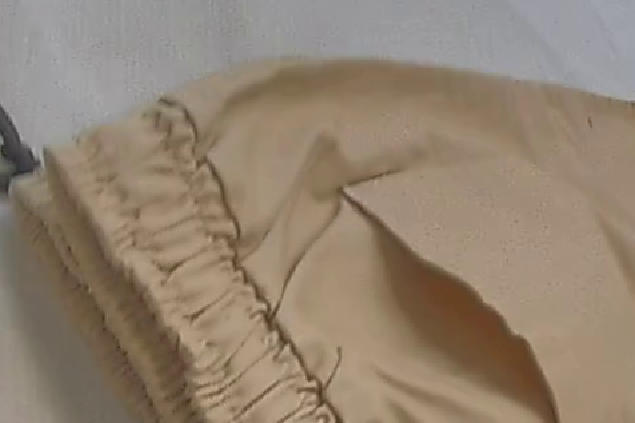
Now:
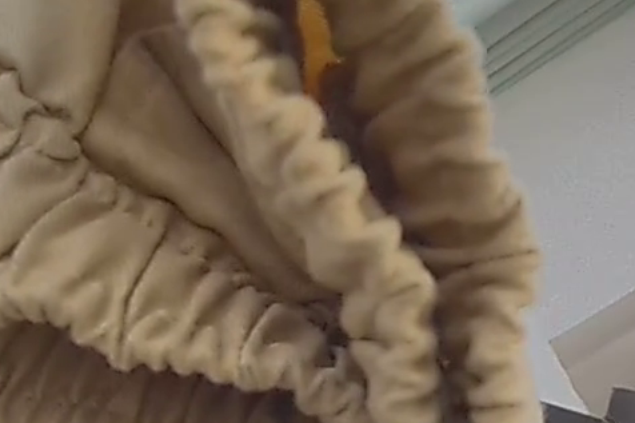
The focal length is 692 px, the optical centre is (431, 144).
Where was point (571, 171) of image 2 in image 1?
out of view
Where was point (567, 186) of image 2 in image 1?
out of view
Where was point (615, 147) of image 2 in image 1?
out of view
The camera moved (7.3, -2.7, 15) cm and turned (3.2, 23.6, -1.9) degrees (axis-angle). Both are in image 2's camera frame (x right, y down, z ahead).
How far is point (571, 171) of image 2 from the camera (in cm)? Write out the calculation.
In image 1: out of view, so can't triangulate
Depth by eye ~ 204.5 cm
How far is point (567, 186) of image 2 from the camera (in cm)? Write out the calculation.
In image 1: out of view, so can't triangulate
Depth by eye ~ 203.9 cm
